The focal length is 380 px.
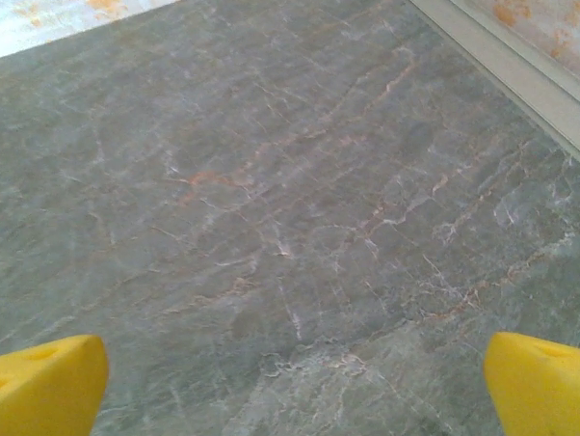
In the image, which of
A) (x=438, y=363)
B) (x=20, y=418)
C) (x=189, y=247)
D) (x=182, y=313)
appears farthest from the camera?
(x=189, y=247)

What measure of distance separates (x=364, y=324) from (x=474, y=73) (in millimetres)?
193

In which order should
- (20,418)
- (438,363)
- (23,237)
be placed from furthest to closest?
(23,237) → (438,363) → (20,418)

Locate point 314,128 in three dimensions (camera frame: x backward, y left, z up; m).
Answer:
(-0.251, -0.016, 0.060)

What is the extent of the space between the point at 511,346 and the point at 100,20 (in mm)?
457

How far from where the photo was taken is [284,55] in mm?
304

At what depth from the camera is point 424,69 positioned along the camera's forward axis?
266 millimetres

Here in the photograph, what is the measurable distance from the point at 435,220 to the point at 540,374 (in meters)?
0.129

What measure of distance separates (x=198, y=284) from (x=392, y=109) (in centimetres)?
16.6

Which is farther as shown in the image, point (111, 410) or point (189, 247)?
point (189, 247)

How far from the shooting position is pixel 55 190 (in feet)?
0.850

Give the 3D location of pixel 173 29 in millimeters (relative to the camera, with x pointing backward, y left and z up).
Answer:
(-359, 112, 182)

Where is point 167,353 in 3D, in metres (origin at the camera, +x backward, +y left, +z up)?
(-0.181, 0.059, -0.065)

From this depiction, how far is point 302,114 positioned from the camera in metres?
0.260

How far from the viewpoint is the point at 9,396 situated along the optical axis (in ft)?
0.214

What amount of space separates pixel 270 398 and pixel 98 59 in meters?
0.342

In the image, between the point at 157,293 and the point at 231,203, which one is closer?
the point at 157,293

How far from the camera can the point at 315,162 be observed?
0.234m

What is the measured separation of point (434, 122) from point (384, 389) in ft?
0.530

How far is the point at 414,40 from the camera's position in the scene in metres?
0.287

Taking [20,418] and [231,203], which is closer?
[20,418]

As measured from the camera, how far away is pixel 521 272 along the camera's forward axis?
0.174m

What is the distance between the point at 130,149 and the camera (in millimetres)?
270
